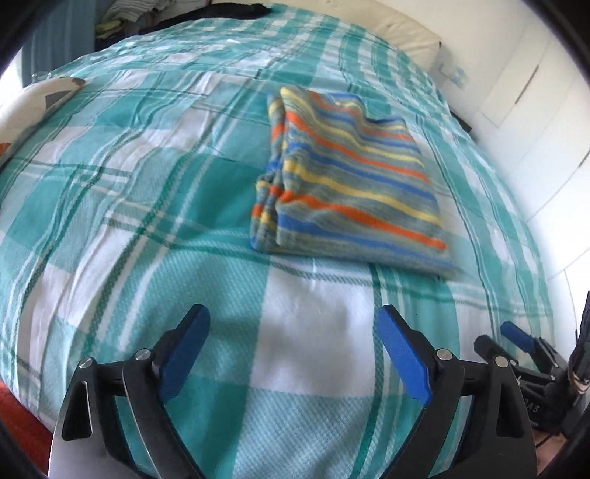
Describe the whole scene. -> A folded cloth with colorful stripes lies on a bed with a teal and white checkered cover. Two dark gripper fingers with blue pads reach in from the bottom of the view. There are pillows near the edges of the bed and a pale wall on the right.
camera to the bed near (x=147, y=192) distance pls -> I'd estimate 0.14 m.
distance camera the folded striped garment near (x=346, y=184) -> Depth: 0.18 m.
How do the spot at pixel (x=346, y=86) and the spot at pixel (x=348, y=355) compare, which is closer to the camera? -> The spot at pixel (x=348, y=355), by the look of it.
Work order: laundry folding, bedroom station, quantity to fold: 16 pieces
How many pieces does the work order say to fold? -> The work order says to fold 16 pieces.
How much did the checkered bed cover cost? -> The photo can't show what the bed cover cost.
